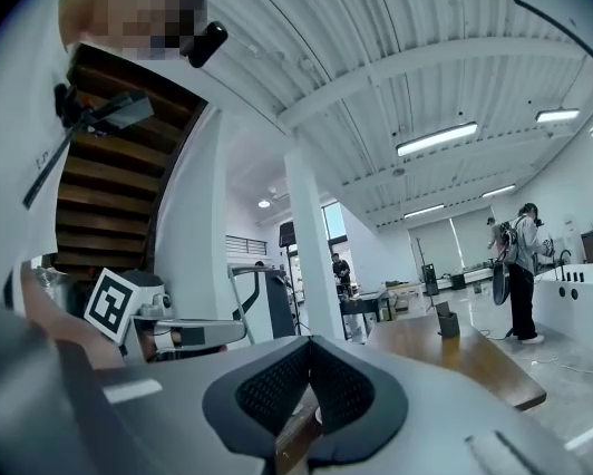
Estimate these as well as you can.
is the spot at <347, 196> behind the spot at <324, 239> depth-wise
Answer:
yes
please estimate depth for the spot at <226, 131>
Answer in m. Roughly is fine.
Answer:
1.2 metres
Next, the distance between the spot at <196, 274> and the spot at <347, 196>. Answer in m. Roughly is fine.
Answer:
3.0 metres
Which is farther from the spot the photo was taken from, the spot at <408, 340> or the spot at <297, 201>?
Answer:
the spot at <297, 201>
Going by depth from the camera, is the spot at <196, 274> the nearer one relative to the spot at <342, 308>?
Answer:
yes
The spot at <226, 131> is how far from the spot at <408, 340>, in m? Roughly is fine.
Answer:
1.9 metres
